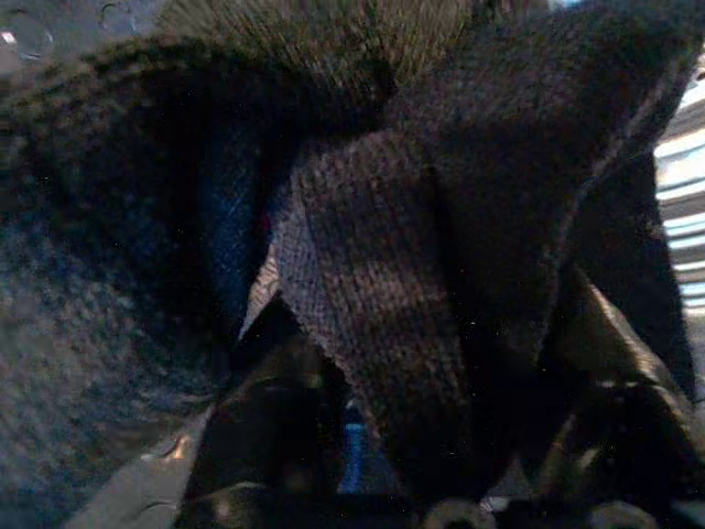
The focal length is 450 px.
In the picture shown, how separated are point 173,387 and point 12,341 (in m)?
0.020

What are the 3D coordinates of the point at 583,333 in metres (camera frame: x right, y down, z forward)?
(0.033, 0.011, 0.064)

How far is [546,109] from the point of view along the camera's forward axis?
5.1cm

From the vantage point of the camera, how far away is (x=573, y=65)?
0.051m

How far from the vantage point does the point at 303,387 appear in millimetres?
62

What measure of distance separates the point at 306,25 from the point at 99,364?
49 mm

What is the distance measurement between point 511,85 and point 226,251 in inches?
1.65

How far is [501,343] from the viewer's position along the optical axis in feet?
0.192

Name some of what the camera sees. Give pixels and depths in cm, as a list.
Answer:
- dark knit garment [440,241]: 5.4 cm

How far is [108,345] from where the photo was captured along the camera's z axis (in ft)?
0.179

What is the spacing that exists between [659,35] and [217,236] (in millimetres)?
60

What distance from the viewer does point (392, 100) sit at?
0.193ft

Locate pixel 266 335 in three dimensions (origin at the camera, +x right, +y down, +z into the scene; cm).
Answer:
(-1.3, 1.1, 6.6)

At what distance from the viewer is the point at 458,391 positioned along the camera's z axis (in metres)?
0.056

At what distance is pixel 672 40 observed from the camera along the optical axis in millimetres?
54
